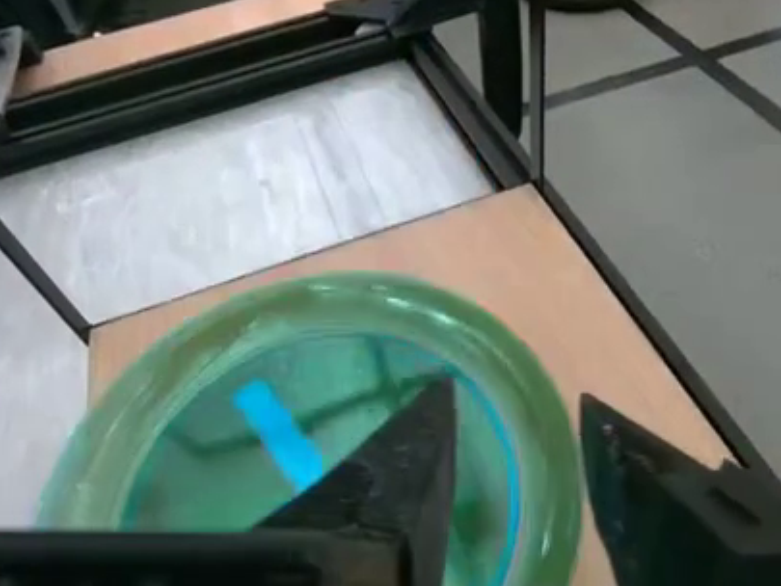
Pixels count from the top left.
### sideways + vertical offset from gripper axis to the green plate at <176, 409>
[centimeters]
9.7 cm to the left, 4.7 cm down

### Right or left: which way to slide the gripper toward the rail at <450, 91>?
left

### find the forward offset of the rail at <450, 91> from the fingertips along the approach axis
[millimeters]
308 mm

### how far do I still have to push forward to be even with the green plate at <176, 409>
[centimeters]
7.5 cm

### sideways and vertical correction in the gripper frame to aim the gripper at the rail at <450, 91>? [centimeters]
1.0 cm to the left, 3.9 cm up

